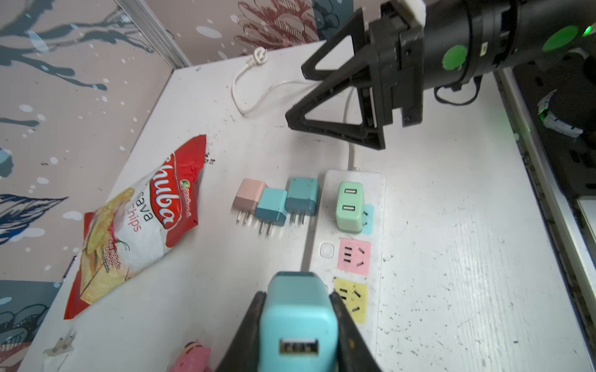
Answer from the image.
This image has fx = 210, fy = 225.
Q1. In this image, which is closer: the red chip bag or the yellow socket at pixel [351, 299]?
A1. It looks like the yellow socket is nearer.

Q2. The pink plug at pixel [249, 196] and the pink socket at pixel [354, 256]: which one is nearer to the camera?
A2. Going with the pink socket.

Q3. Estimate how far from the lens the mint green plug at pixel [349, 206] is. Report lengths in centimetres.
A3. I'd say 21.4 cm.

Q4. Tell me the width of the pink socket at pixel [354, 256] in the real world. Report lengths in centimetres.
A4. roughly 3.4 cm

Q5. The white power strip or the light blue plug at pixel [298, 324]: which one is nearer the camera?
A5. Closer: the light blue plug

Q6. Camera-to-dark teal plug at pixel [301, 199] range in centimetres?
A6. Roughly 28.6 cm from the viewpoint.

